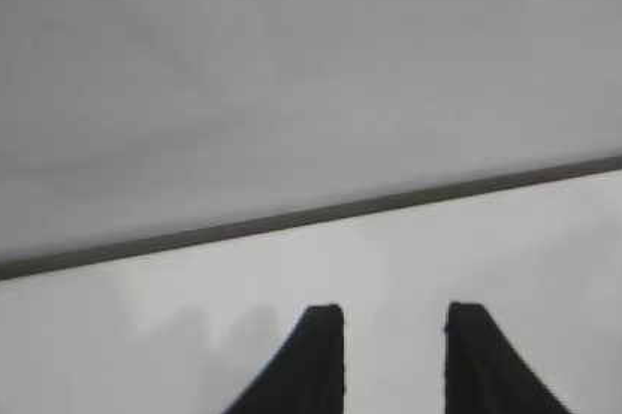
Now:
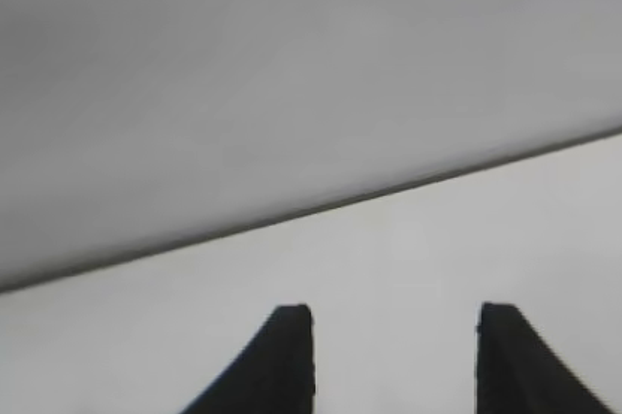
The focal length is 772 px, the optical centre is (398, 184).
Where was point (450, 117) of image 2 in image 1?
[421, 116]
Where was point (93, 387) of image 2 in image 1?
out of view
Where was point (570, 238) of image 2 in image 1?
[543, 283]
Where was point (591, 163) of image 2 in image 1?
[576, 185]
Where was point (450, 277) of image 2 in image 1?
[394, 327]
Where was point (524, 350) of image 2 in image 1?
on the gripper
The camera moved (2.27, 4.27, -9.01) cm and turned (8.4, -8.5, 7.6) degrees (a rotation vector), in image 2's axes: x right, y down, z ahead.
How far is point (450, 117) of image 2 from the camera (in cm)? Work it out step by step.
Match in image 1: (421, 116)
Lens distortion: small
Corrected for the turn = (421, 116) rotated by (-8.4, 8.5, -7.6) degrees = (535, 219)
Shift in y = 219 - 117 = 102 px
Pixels from centre = 219 - 184 = 35 px
Depth = (focal length * move down - pixels from centre * move ahead) / shift = (772 * 4.27 - 35 * (-9.01)) / 102 = (3296.44 - (-315.35)) / 102 = 3611.79 / 102 = 35.4 cm
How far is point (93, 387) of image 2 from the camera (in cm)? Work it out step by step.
Match in image 1: out of view, so can't triangulate
Estimated depth ~ 29.5 cm
